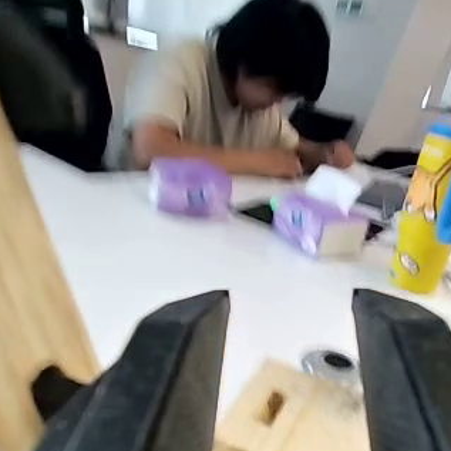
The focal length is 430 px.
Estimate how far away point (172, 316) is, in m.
0.074
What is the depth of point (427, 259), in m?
0.534
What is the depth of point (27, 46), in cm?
10.9
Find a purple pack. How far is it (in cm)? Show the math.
Location: (191, 188)
Opposite edges: (152, 186), (231, 190)
Size in the image = √((231 - 152)² + (190 - 186)²) = 79 px
True size ≈ 12.4 cm
Distance from the camera = focal length × true size / size in the image = 430 × 12.4 / 79 = 67.5 cm
